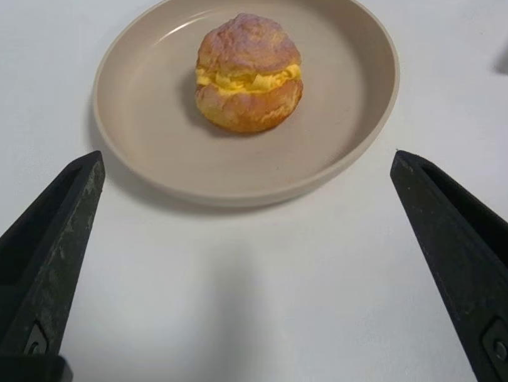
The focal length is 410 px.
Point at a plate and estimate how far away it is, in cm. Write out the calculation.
Pixel: (152, 133)
Edge pixels: (98, 129), (396, 54)
Apparent size = √((396 - 98)² + (129 - 54)²) = 307 px
Actual size ≈ 20.1 cm
Depth = focal length · actual size / apparent size = 410 · 20.1 / 307 = 26.8 cm
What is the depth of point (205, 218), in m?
0.254
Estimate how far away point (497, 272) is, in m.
0.076
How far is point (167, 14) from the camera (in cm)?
33.8
